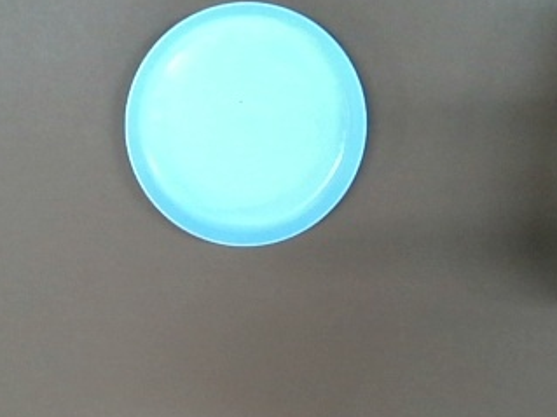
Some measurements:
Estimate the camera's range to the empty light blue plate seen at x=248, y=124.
Approx. 54.1 cm
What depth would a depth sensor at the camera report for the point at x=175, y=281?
Approx. 57.0 cm
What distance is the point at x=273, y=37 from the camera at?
Approx. 52.6 cm
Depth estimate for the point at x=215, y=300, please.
Approx. 57.6 cm
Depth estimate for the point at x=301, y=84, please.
Approx. 53.6 cm
